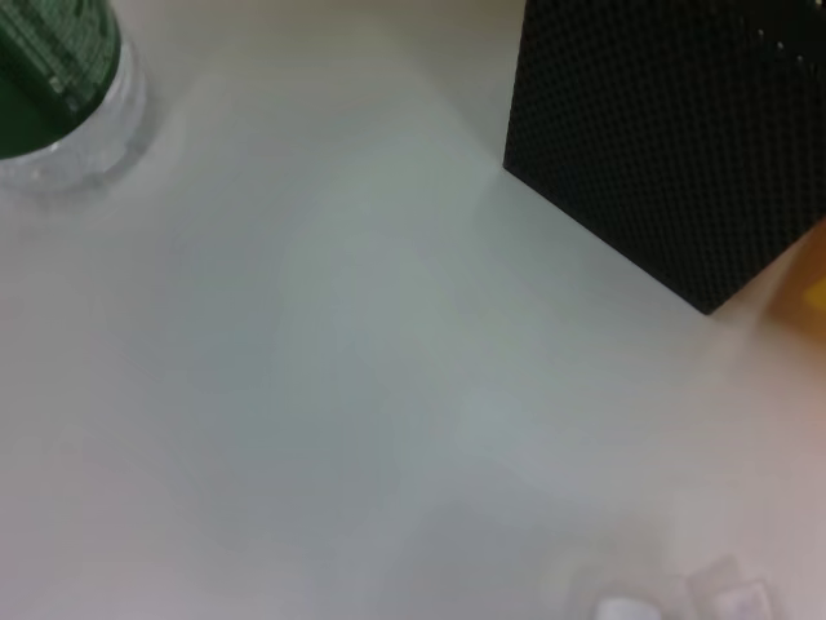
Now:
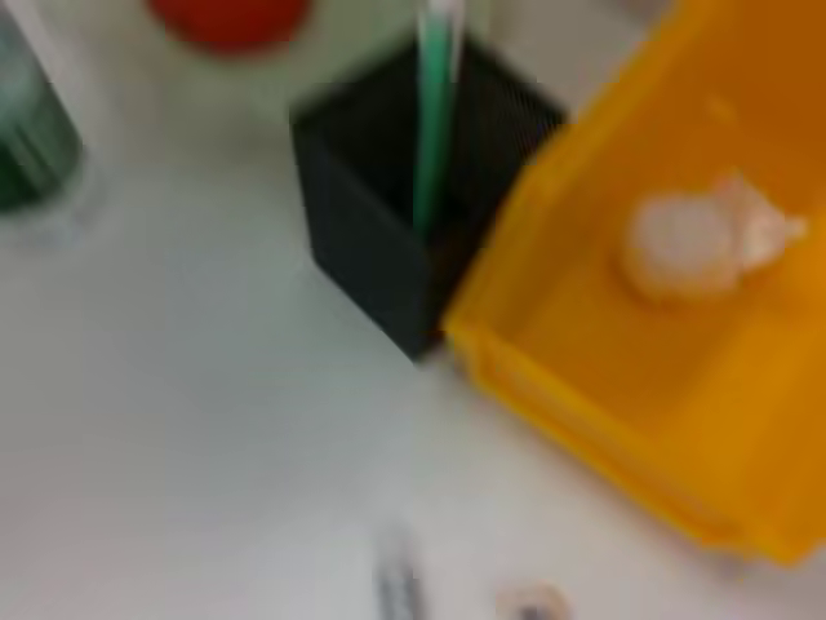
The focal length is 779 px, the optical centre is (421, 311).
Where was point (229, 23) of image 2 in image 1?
out of view
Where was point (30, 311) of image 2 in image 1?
[39, 263]
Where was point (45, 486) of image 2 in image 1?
[123, 547]
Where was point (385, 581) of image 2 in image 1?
out of view
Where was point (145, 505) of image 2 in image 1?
[289, 559]
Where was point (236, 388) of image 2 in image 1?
[392, 346]
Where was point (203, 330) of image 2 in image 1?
[318, 258]
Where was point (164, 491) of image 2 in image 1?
[315, 531]
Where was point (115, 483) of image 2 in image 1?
[234, 528]
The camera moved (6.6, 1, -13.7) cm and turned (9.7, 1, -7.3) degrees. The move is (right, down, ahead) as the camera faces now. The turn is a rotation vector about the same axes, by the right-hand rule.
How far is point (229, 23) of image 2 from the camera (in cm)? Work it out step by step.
Same point in image 1: out of view, so can't triangulate
Depth by eye ≈ 38.2 cm
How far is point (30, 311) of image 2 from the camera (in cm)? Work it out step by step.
Same point in image 1: (39, 263)
Lens distortion: small
Corrected for the turn = (39, 263) rotated by (-9.7, -1, 7.3) degrees = (23, 345)
Shift in y = 345 - 311 = 34 px
Pixels from centre = 345 - 311 = 34 px
Depth = (focal length × move down - pixels from centre × move ahead) / shift = (779 × 1 - 34 × (-13.7)) / 34 = (779 - (-465.8)) / 34 = 1244.8 / 34 = 36.6 cm
